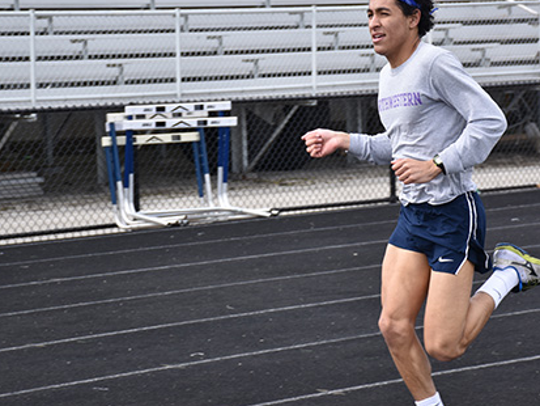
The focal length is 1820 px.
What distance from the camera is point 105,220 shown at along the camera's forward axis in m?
17.4

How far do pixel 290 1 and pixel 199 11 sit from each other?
14.1 feet

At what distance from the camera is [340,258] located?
1321 centimetres

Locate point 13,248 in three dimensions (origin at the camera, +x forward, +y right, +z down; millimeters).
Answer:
(15108, -2124, 374)

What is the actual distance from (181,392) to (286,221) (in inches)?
345

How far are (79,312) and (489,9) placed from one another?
1527 centimetres

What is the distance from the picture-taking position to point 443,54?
608 centimetres

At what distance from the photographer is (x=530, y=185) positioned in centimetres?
1944

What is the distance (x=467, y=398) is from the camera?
740 centimetres

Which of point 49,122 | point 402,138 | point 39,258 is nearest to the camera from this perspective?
point 402,138

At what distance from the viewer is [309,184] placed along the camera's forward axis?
70.8 ft

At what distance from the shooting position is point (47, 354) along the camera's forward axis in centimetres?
919

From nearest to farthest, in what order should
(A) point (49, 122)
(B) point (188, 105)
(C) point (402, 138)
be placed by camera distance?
1. (C) point (402, 138)
2. (B) point (188, 105)
3. (A) point (49, 122)

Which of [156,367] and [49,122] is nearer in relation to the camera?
[156,367]

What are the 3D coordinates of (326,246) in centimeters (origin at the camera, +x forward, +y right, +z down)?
(1412, 44, 34)

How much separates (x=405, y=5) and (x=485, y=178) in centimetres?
1524

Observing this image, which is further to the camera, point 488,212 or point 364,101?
point 364,101

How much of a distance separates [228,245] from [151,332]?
4754 millimetres

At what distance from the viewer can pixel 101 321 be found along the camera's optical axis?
34.0 feet

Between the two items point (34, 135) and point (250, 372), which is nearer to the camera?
point (250, 372)

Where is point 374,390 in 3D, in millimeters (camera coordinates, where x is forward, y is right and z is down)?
(7667, 440, 790)

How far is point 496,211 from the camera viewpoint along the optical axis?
1682 cm

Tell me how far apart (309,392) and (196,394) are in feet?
1.58
